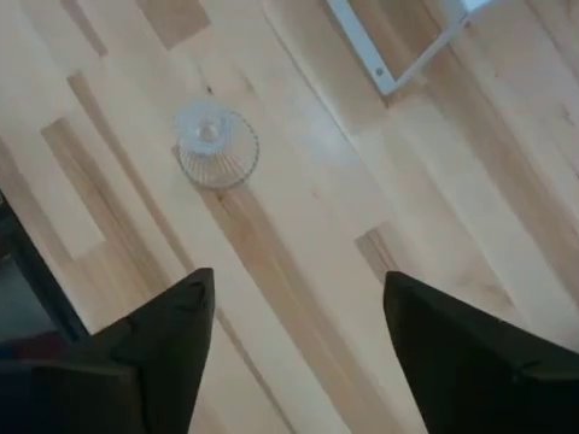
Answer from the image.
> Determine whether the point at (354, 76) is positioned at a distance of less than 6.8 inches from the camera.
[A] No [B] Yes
A
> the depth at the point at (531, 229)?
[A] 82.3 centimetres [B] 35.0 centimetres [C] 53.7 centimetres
B
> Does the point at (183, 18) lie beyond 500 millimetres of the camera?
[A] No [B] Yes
A
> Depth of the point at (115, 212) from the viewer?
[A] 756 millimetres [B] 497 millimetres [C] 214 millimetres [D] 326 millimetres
D
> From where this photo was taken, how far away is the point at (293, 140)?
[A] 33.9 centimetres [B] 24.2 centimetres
A
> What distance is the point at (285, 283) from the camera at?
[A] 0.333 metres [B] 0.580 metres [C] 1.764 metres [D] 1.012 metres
A
